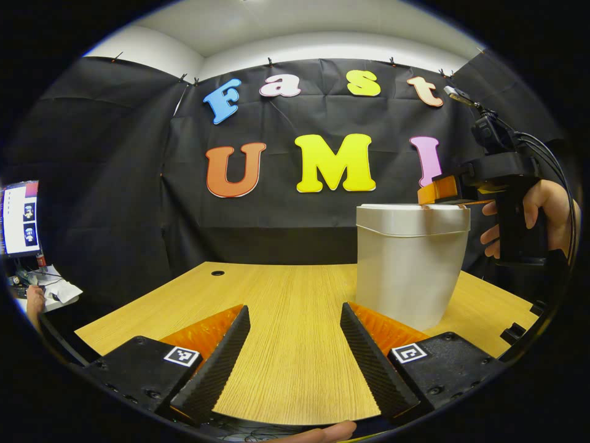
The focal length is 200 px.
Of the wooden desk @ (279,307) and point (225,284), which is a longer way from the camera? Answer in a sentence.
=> Comparing the wooden desk @ (279,307) with point (225,284), the object at greater depth is point (225,284).
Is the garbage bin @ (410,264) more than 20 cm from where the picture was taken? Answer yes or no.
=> yes
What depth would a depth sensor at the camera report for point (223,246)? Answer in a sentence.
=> Looking through the camera, point (223,246) is about 80.6 cm away.
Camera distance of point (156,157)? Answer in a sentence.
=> Looking through the camera, point (156,157) is about 72.9 cm away.
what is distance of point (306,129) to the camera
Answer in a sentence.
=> Point (306,129) is at a depth of 76.7 cm.
